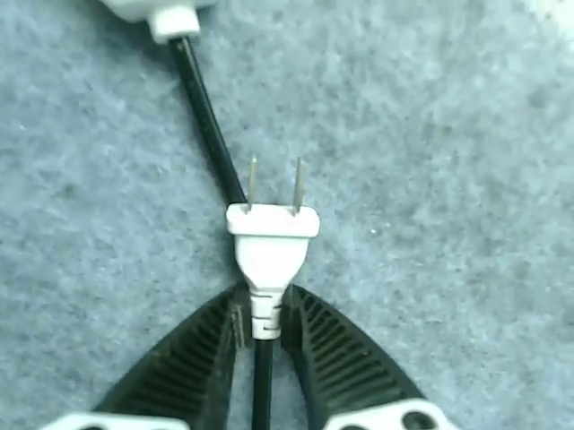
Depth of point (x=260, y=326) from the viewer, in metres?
0.11
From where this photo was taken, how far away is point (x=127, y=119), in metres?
0.11
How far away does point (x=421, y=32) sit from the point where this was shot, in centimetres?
11
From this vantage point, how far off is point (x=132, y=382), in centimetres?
8
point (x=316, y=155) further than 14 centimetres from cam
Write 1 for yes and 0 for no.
0
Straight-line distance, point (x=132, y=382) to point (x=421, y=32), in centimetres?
11
